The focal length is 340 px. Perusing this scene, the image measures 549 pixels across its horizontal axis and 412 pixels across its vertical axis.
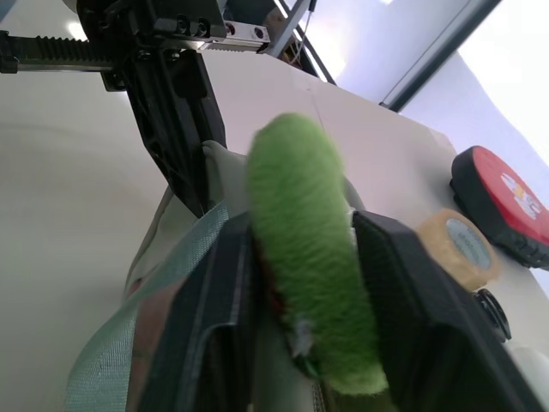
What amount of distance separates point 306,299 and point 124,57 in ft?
0.406

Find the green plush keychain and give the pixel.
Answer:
(309, 258)

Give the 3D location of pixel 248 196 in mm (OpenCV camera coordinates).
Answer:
(-5, -2, 84)

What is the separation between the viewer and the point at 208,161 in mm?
139

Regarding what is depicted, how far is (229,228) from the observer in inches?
3.20

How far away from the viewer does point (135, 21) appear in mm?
126

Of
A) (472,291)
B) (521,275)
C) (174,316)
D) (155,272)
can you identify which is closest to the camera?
(174,316)

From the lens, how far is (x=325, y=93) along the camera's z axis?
601 mm

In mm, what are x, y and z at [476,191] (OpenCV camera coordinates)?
(343, -24, 561)

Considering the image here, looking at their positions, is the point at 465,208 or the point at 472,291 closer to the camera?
the point at 472,291

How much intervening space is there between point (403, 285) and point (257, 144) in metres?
0.047

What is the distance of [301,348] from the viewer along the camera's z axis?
73mm

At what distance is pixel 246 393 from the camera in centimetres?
6.4

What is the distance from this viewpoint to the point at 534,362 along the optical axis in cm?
33.2

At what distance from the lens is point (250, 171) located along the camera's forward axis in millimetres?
84

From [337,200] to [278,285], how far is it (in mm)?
24

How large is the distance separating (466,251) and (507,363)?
44.5 cm

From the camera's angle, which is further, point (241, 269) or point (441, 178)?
point (441, 178)
